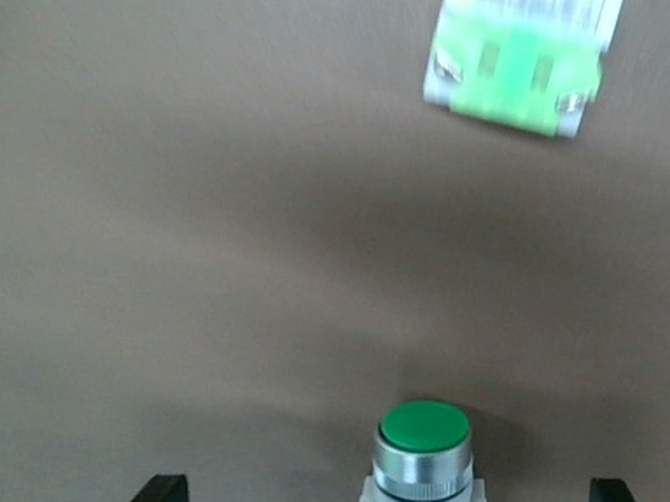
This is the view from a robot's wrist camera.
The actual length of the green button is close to 1 inch.
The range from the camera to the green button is 8 inches.
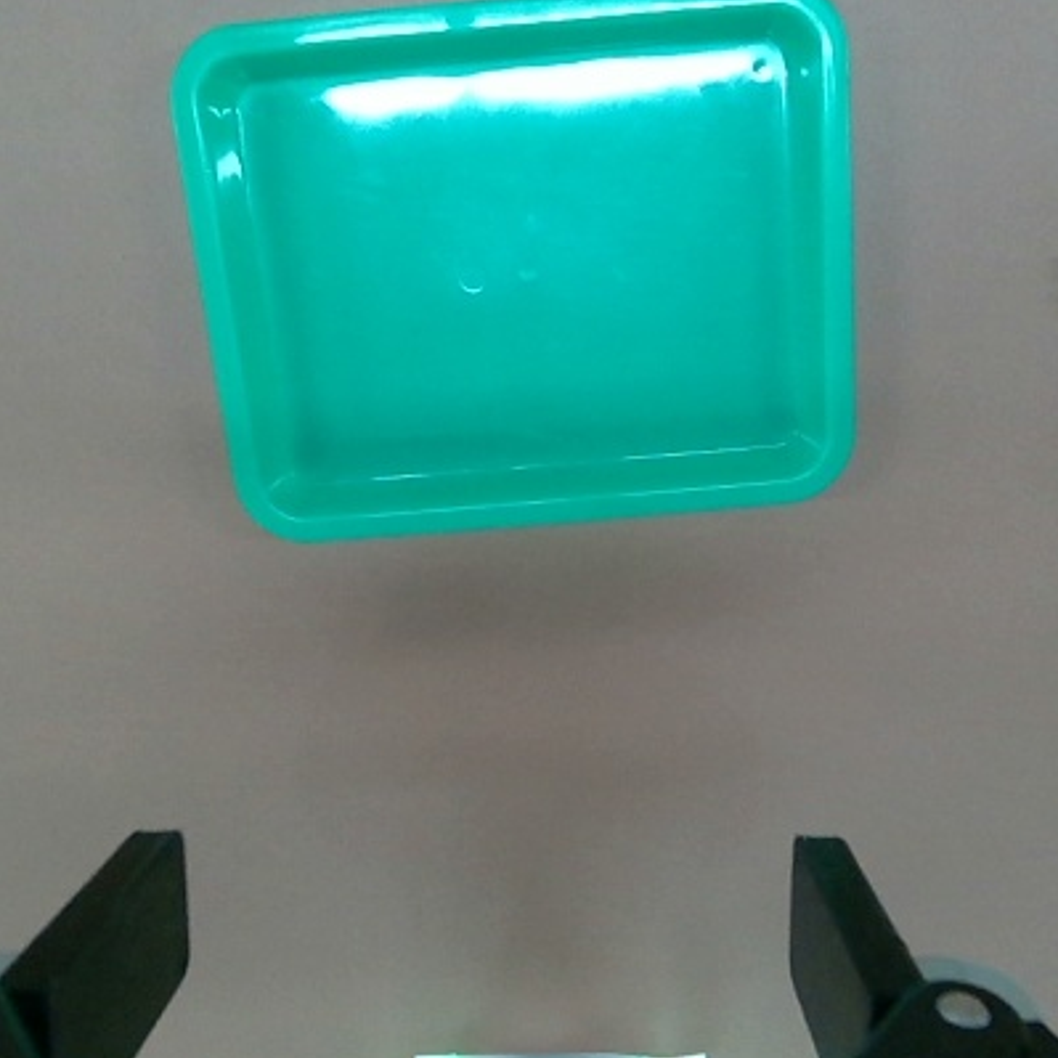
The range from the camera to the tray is 22 inches.
